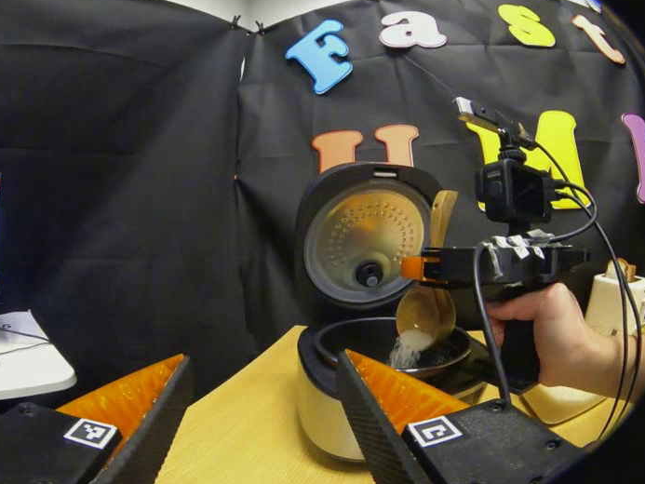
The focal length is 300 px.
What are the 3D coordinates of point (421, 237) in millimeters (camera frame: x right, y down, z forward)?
(145, -6, 415)

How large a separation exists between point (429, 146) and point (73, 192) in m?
0.95

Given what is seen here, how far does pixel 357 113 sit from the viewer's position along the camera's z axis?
81.6 cm

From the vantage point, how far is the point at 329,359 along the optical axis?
0.961 ft

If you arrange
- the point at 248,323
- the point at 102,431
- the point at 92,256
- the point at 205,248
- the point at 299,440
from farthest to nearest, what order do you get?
the point at 248,323
the point at 205,248
the point at 92,256
the point at 299,440
the point at 102,431

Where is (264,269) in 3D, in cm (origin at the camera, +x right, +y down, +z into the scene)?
(-18.6, 10.3, 94.4)

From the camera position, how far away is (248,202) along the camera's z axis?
3.081 feet

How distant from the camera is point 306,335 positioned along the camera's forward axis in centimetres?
38.1

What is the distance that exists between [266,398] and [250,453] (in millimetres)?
151

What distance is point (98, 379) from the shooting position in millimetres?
578

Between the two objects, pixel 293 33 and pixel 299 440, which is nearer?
pixel 299 440

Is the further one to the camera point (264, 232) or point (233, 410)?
point (264, 232)

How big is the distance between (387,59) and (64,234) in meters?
1.09

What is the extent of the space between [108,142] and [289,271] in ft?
2.25

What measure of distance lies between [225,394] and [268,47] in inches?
50.43

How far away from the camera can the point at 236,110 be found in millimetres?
927

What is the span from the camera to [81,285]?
0.56 m

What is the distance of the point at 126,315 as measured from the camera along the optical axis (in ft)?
2.18

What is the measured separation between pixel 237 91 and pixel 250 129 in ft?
0.66

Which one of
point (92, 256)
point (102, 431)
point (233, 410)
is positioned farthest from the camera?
point (92, 256)

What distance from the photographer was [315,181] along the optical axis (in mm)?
358

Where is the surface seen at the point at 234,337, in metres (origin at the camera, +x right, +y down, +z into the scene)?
(-0.297, 0.383, 0.948)

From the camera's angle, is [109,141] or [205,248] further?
[205,248]
